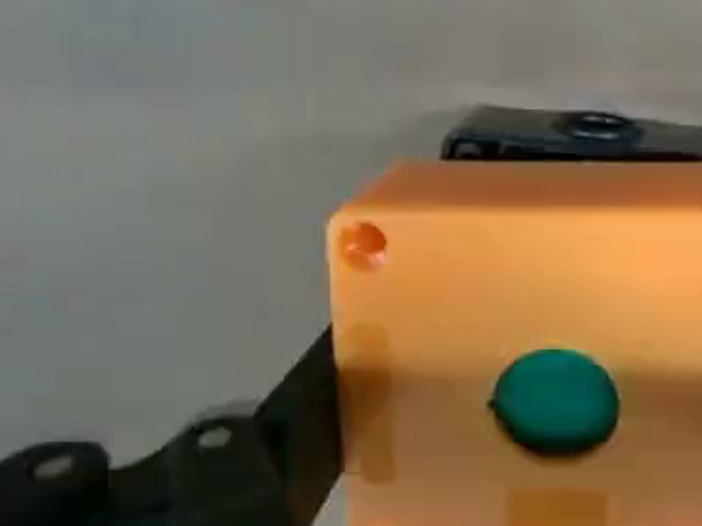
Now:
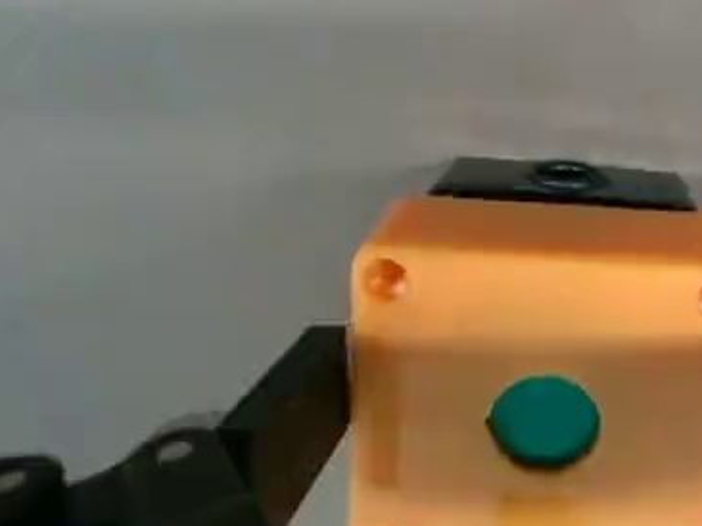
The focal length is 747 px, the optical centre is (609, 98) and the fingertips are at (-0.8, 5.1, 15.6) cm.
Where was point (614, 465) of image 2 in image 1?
[637, 450]
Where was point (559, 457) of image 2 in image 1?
[573, 443]
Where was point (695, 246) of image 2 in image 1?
out of view
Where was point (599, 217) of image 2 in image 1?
[616, 172]
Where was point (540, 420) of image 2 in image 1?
[550, 401]
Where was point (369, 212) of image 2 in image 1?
[370, 171]
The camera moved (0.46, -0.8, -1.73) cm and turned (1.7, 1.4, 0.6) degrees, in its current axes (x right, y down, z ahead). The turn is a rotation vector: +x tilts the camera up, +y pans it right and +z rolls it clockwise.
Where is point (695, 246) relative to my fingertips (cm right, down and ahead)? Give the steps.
In image 1: out of view, so can't triangulate
Depth ≈ 14.4 cm
Right of the camera = (x - centre x) · depth / focal length = (695 - 609) · 14.4 / 747 = 1.7 cm
Down from the camera = (y - centre y) · depth / focal length = (246 - 98) · 14.4 / 747 = 2.9 cm
From the fingertips = (right, down, depth) - fingertips = (1.7, 2.9, 14.4) - (-0.8, 5.1, 15.6) = (2.5, -2.2, -1.2) cm
Is that point where the fingertips would close? no
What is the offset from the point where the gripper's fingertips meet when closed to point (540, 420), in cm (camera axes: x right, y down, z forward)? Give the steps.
In image 1: (550, 401)
Lens distortion: small
With the camera's turn undone = (550, 401) rotated by (-1.7, -1.4, -0.6) degrees = (534, 429)
Disparity in y = 429 - 420 = 9 px, too small to triangulate
Depth ≈ 13.6 cm
Right of the camera = (x - centre x) · depth / focal length = (540 - 609) · 13.6 / 747 = -1.3 cm
Down from the camera = (y - centre y) · depth / focal length = (420 - 98) · 13.6 / 747 = 5.9 cm
From the fingertips = (right, down, depth) - fingertips = (-1.3, 5.9, 13.6) - (-0.8, 5.1, 15.6) = (-0.5, 0.8, -2.0) cm
Is that point where the fingertips would close? yes
